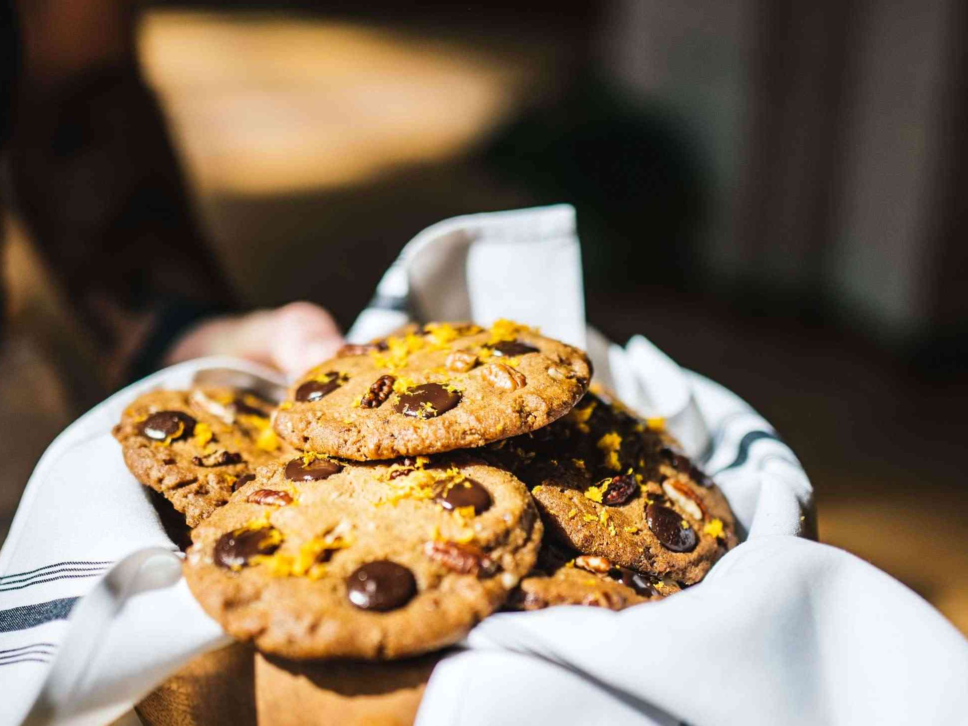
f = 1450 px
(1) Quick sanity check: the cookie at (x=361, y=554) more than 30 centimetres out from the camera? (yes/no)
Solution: Yes.
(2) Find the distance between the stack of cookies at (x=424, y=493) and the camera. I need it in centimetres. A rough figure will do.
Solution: 42 centimetres.
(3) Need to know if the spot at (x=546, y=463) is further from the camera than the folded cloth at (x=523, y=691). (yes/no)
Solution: Yes.
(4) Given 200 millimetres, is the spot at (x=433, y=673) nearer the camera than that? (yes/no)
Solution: No.
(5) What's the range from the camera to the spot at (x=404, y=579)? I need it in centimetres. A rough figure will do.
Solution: 38 centimetres.
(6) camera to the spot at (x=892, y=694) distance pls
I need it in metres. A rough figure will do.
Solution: 0.38 metres.
